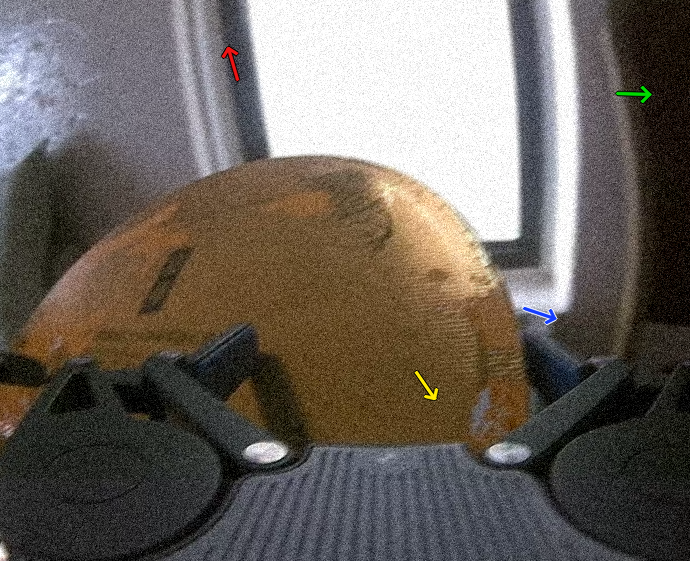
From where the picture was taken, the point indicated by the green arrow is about 11.6 in away.
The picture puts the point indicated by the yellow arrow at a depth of 4.4 in.
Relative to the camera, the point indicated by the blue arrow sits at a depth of 20.5 in.
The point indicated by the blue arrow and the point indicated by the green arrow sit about 12.9 in from each other.
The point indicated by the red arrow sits 22.7 in from the camera.
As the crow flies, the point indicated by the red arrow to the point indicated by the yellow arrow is 25.7 in.
